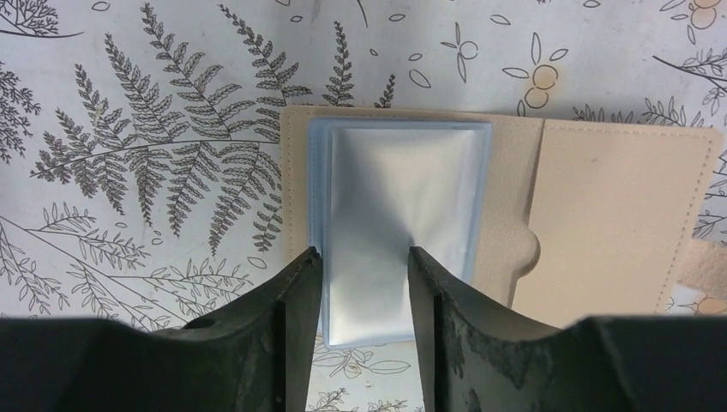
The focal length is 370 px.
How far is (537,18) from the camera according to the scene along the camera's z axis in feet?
0.444

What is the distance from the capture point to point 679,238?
6.10 inches

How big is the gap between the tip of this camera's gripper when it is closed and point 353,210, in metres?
0.019

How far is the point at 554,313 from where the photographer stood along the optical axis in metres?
0.169

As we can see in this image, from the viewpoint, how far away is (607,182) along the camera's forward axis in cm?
14.9

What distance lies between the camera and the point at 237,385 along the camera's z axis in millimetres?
56

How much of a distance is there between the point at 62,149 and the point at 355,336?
149 mm

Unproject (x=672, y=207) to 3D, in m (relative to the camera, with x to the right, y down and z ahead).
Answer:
(0.126, -0.001, 0.151)

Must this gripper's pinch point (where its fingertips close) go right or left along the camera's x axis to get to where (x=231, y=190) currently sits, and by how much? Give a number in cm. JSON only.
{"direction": "left", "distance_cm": 5.7}

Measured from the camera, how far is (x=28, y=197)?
161 mm

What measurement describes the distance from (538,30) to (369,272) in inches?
4.49

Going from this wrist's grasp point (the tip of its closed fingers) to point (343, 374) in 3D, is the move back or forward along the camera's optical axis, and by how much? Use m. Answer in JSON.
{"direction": "forward", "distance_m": 0.039}

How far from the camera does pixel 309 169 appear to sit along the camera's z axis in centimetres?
15.3

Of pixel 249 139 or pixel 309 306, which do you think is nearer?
pixel 309 306

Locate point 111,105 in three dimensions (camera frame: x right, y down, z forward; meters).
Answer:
(-0.103, -0.042, 0.148)

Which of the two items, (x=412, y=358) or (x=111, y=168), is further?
(x=412, y=358)

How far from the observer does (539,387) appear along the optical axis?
0.140 feet

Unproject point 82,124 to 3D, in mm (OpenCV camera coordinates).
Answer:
(-117, -35, 151)

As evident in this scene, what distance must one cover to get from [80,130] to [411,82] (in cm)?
13.7

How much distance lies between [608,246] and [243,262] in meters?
0.160

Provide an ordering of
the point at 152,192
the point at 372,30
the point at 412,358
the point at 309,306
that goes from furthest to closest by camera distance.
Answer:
the point at 412,358, the point at 152,192, the point at 372,30, the point at 309,306

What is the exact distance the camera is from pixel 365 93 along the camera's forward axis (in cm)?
14.5

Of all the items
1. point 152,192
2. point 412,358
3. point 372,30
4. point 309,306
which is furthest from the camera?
point 412,358

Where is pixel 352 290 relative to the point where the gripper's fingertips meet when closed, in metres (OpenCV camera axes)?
(-0.005, 0.016, 0.009)

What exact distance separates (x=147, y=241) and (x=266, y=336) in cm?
12.6

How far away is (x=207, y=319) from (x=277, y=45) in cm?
10.6

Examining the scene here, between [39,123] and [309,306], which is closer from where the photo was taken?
[309,306]
